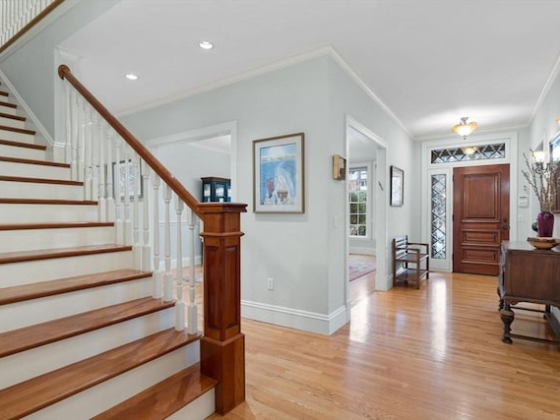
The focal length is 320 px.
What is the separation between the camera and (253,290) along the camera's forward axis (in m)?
3.38

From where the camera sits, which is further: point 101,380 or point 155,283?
point 155,283

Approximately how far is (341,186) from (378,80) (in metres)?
1.38

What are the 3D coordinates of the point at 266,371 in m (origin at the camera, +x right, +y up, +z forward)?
(-0.10, -1.17, 2.29)

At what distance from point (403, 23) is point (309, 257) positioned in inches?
82.8

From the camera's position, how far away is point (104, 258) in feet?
7.11

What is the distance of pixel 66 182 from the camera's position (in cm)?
265

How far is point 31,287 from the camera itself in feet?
5.69

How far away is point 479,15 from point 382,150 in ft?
7.54

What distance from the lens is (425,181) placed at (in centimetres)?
614

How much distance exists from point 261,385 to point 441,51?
3.20 meters

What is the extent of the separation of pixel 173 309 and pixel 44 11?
10.0 feet

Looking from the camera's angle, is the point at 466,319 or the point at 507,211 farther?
the point at 507,211

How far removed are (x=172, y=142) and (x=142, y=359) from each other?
3069 mm

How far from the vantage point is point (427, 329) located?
3125 millimetres

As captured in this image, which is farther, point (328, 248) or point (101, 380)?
point (328, 248)

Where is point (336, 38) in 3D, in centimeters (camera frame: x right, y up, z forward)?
(48, 148, 274)

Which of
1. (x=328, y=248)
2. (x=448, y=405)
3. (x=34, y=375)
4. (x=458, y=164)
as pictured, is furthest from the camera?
(x=458, y=164)

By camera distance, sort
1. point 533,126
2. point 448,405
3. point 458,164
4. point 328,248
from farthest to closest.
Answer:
point 458,164
point 533,126
point 328,248
point 448,405

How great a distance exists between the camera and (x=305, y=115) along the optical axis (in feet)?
9.89

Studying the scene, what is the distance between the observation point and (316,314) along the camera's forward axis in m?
2.98

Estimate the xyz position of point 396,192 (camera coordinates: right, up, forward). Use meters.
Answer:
(1.84, 0.28, 5.02)

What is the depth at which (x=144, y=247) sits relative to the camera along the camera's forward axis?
2.22 metres
